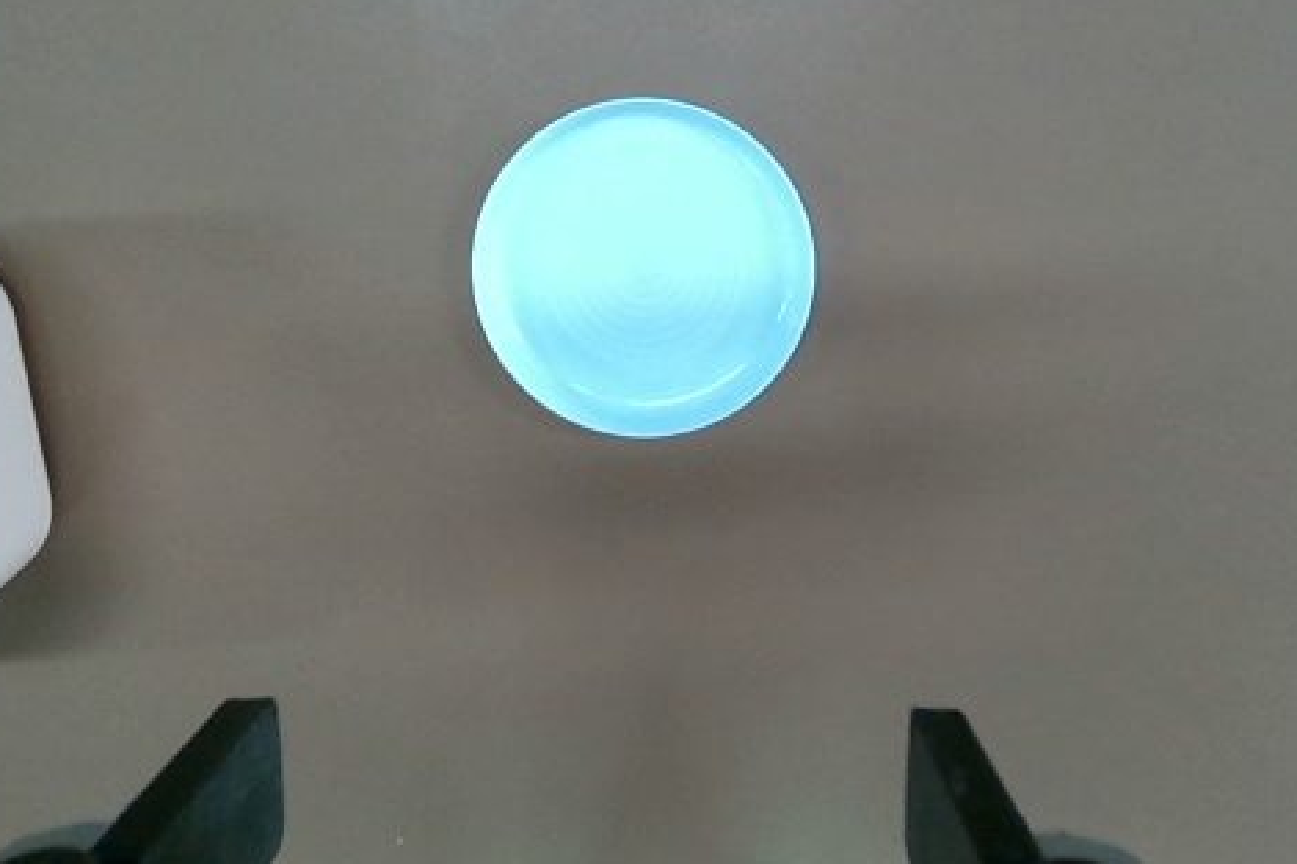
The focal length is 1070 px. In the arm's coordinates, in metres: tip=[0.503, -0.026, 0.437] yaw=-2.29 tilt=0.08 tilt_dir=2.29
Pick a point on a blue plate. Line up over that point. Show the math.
Blue plate: pixel (641, 244)
Where the gripper would land: (655, 294)
Error right in the picture ≈ -0.008 m
Error up in the picture ≈ 0.027 m
Picture right, in the arm's axes = (cos(yaw), sin(yaw)) = (cos(-2.29), sin(-2.29)) = (-0.659, -0.752)
Picture up, in the arm's axes = (-sin(yaw), cos(yaw)) = (0.752, -0.659)
Move = error right × picture right + error up × picture up = -0.008 × (-0.659, -0.752) + 0.027 × (0.752, -0.659) = (0.026, -0.012) m
New position = tip + move = (0.503, -0.026) + (0.026, -0.012) = (0.529, -0.038) m
Distance to move = √(0.026² + (-0.012)²) = 0.029 m
Lined up before the move (within 0.02 m)? 0.029 ≥ 0.02, so no
